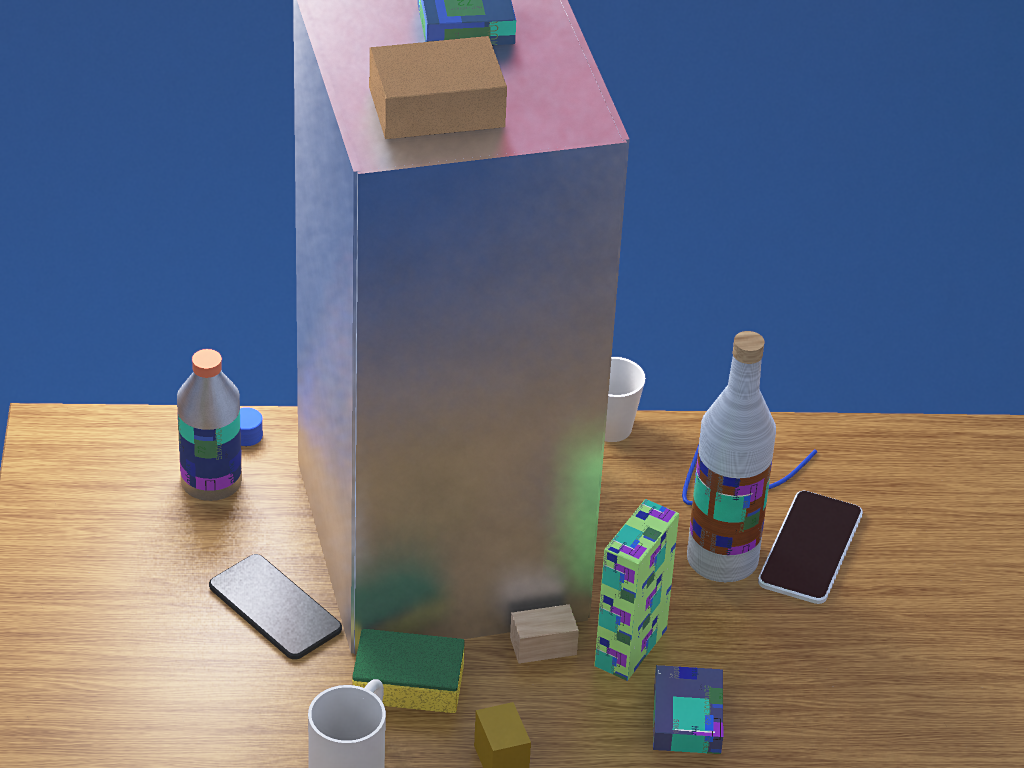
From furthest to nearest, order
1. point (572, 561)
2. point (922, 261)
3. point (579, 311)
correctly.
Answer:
1. point (922, 261)
2. point (572, 561)
3. point (579, 311)

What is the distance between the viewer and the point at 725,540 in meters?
3.09

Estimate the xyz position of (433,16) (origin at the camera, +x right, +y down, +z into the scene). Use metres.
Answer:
(-0.072, -0.338, 2.752)

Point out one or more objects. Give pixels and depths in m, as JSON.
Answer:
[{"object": "bottle", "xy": [209, 430], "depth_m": 3.118}, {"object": "block", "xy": [501, 738], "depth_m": 2.883}]

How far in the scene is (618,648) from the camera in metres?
2.99

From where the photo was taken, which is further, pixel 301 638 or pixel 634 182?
pixel 634 182

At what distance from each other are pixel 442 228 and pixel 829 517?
2.322 ft

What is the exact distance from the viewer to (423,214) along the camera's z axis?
2.67 metres

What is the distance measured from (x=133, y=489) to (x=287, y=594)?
234 mm

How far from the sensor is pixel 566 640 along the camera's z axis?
3.02 m

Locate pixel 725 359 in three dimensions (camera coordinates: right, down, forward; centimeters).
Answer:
(31.4, -3.6, 439.9)

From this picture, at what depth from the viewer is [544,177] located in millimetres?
2671

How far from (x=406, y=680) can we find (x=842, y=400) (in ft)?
5.02

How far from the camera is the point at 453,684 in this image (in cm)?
295.1

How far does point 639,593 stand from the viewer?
2942 mm

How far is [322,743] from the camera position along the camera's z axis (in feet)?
9.34

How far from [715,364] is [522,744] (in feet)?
5.19
